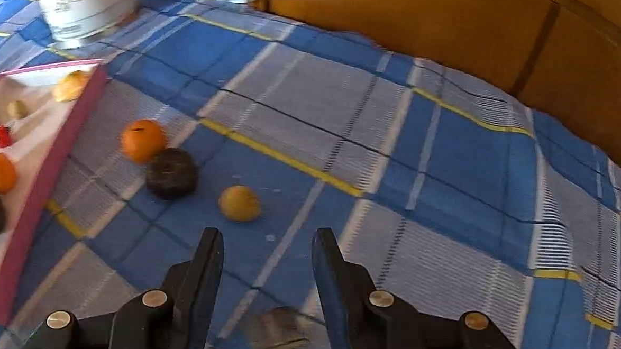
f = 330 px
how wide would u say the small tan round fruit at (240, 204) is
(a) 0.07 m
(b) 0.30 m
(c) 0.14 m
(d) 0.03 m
d
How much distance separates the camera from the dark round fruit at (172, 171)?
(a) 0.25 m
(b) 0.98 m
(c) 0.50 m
a
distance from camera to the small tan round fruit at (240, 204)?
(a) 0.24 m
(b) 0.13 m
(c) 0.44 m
a
